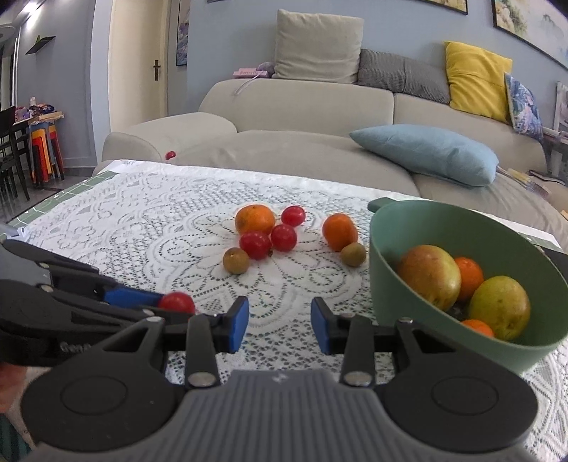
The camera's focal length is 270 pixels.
Q1. The green bowl at pixel (403, 225) is where the stray red tomato at pixel (294, 215) needs to go. Does it have to move closer to the camera or farther from the camera?
A. farther B. closer
A1. B

Q2. Is the blue cushion at pixel (432, 151) down or up from the orange fruit at pixel (340, 231) as it appears in the image?
A. up B. down
A2. A

Q3. the move from the green bowl at pixel (403, 225) to the orange fruit at pixel (340, 231) in camera left/right, up/down, forward/back?
A. 2 inches to the right, 0 inches down, 2 inches forward B. 2 inches to the left, 0 inches down, 2 inches forward
A3. B

Q4. To get to the stray red tomato at pixel (294, 215) in this view, which way must the blue cushion at pixel (432, 151) slide, left or right?
A. left B. right
A4. A

Q5. versus the orange fruit at pixel (340, 231), is the blue cushion at pixel (432, 151) farther or closer in camera depth?
A. closer B. farther
A5. B

